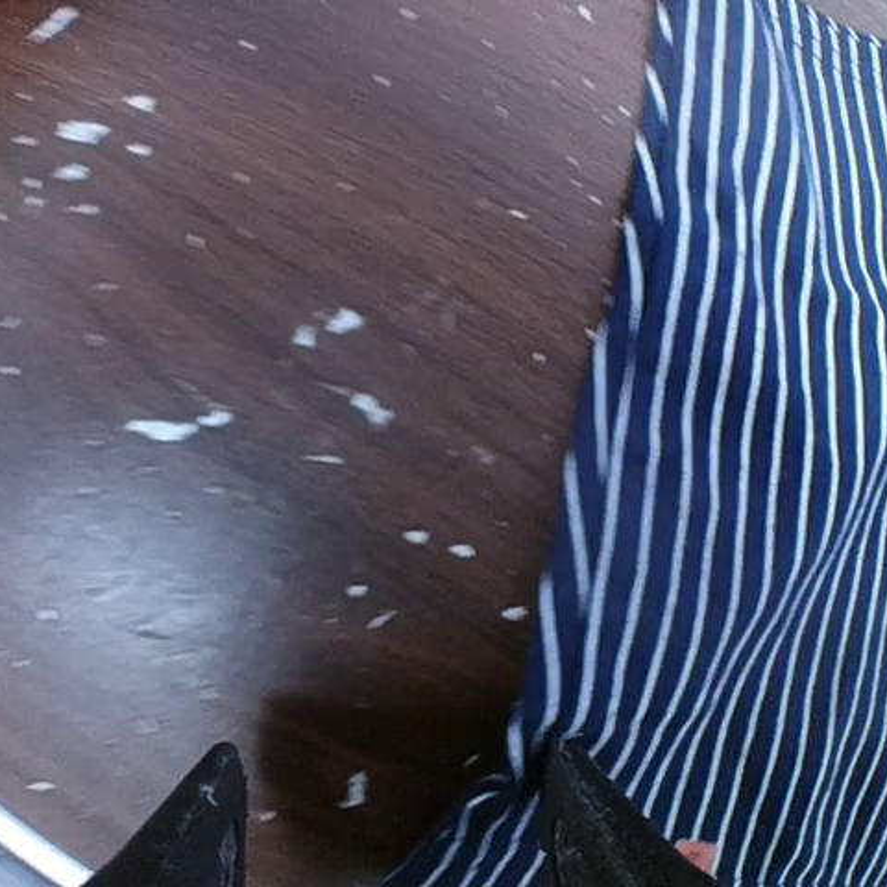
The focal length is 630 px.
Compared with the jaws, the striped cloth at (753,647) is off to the right.
